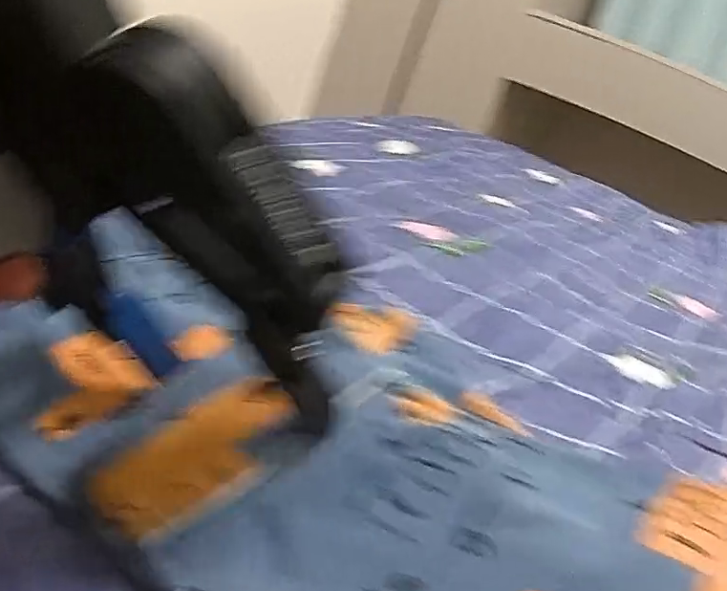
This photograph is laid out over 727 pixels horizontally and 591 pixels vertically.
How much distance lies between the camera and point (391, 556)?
0.707ft

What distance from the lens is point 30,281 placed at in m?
0.165

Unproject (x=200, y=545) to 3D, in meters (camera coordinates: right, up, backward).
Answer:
(-0.052, -0.075, -0.206)

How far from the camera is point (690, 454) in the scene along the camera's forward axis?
0.353 metres

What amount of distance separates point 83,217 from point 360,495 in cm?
13.1

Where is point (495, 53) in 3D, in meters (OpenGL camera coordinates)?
(0.330, 0.666, -1.823)

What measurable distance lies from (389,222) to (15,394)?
1.317 feet

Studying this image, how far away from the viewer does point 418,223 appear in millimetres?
629

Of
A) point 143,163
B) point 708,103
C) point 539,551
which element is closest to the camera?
point 143,163

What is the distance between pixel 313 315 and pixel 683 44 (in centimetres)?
220.9

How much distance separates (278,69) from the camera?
1.948 metres

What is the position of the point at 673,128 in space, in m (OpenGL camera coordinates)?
(0.754, 0.451, -1.642)

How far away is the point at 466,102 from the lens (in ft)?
6.192

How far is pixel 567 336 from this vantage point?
49.1 cm

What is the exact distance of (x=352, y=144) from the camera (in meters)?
0.883

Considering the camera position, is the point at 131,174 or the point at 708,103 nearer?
the point at 131,174

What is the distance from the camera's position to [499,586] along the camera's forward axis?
0.676ft

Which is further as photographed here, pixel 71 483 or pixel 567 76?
pixel 567 76

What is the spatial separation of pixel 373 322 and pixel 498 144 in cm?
98.0

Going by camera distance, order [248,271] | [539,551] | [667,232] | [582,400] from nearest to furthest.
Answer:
[248,271], [539,551], [582,400], [667,232]

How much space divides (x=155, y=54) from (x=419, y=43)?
191.4 cm

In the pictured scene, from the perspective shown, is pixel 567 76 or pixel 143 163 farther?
pixel 567 76

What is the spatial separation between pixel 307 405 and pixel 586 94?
1.729m
